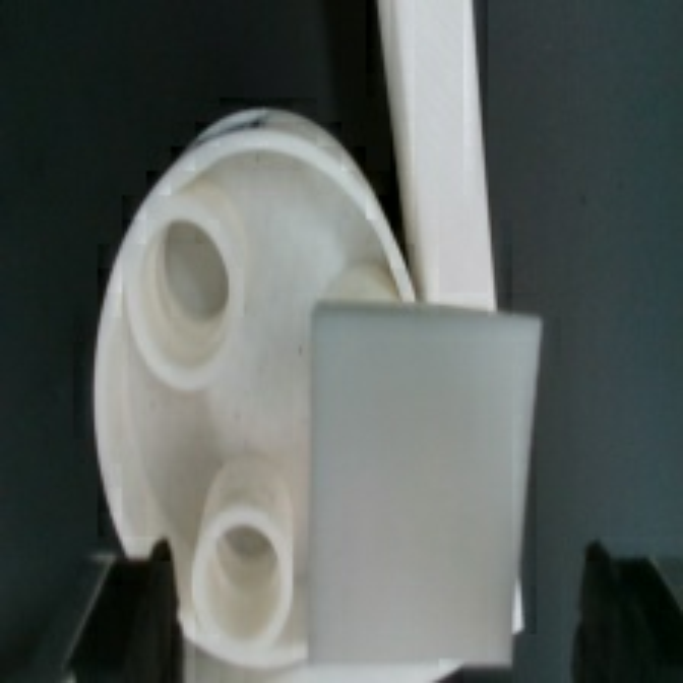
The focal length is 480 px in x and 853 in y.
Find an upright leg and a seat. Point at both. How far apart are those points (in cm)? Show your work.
Upright leg: at (428, 458), depth ≈ 7.6 cm
Seat: at (199, 336), depth ≈ 15.0 cm
Difference in the image plane ≈ 6.0 cm
Depth difference = 15.0 - 7.6 = 7.4 cm
Total distance = √(difference in the image plane² + depth difference²) = √(6.0² + 7.4²) = 9.5 cm
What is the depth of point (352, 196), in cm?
14.7
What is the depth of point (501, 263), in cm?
17.7
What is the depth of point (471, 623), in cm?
8.2
